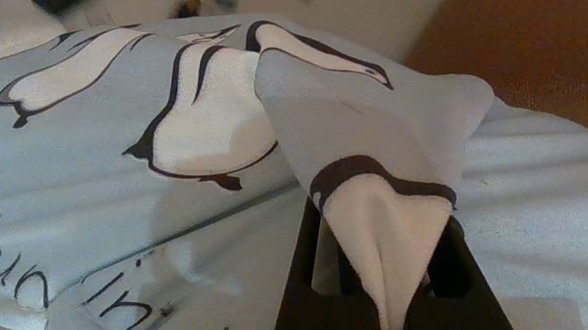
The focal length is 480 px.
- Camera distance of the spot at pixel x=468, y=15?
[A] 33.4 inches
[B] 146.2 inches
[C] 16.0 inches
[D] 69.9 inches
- C
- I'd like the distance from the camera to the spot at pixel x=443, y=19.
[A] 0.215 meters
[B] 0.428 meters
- B
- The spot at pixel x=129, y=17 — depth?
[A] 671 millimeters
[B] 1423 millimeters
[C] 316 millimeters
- A
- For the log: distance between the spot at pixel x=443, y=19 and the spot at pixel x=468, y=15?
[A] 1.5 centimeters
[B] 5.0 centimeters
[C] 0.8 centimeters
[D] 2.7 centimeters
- D
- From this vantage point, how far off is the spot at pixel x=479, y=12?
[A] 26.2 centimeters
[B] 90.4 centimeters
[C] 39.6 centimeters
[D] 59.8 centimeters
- C
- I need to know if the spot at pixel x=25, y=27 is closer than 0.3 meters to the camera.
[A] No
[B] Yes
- A
